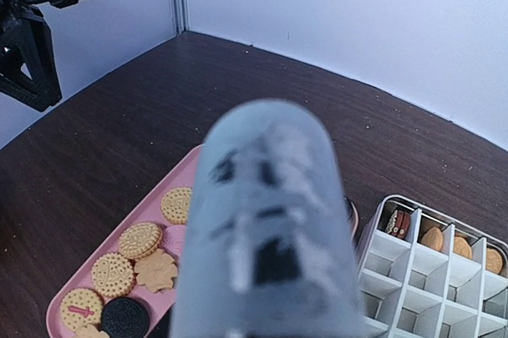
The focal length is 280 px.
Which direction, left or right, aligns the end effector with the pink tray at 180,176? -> Left
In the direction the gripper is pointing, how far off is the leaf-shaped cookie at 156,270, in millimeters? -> 113 millimeters
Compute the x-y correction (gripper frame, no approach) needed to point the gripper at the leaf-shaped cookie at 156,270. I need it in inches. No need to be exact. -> Left by 3 inches / down by 4 inches
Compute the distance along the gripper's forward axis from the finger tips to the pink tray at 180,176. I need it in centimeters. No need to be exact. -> 24 centimeters
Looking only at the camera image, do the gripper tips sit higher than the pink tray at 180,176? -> No
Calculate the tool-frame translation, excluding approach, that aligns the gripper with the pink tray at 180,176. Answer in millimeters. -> Left by 84 millimeters / down by 78 millimeters
